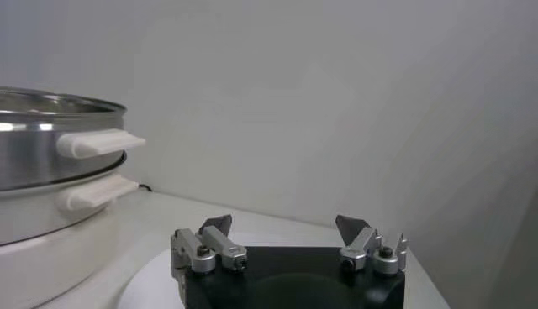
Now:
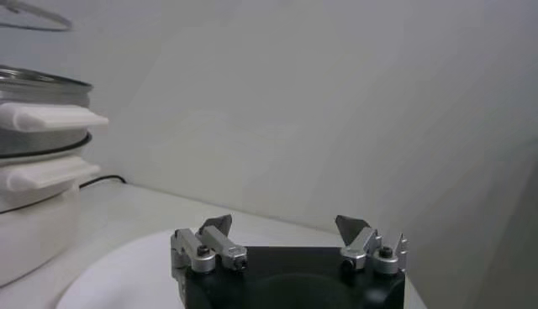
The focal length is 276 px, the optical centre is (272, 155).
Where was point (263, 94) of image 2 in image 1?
[278, 101]
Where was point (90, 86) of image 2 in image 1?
[124, 109]
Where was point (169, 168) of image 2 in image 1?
[192, 175]
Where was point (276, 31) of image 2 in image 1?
[287, 40]
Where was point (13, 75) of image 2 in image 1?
[56, 100]
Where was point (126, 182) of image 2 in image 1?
[152, 190]
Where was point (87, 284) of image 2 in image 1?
[137, 288]
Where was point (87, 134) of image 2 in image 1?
[123, 153]
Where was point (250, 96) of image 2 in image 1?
[266, 104]
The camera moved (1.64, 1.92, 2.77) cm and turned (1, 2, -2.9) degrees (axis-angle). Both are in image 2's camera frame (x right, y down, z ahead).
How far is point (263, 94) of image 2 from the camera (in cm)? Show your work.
Same point in image 1: (278, 101)
Lens distortion: small
Corrected for the turn = (278, 101) rotated by (-1, -2, 2.9) degrees = (271, 106)
Parallax in y = 106 − 94 = 12 px
Pixels from centre = 106 − 155 = -49 px
Depth = (focal length × move down − pixels from centre × move ahead) / parallax = (276 × 1.92 − (-49) × 2.77) / 12 = (529.92 − (-135.73)) / 12 = 665.65 / 12 = 55.5 cm
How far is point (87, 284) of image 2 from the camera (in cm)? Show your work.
Same point in image 1: (137, 288)
Lens distortion: small
Corrected for the turn = (137, 288) rotated by (-1, -2, 2.9) degrees = (117, 289)
Parallax in x = 117 − 87 = 30 px
Pixels from centre = 117 − 272 = -155 px
Depth = (focal length × move right − pixels from centre × move ahead) / parallax = (276 × 1.64 − (-155) × 2.77) / 30 = (452.64 − (-429.35)) / 30 = 881.99 / 30 = 29.4 cm
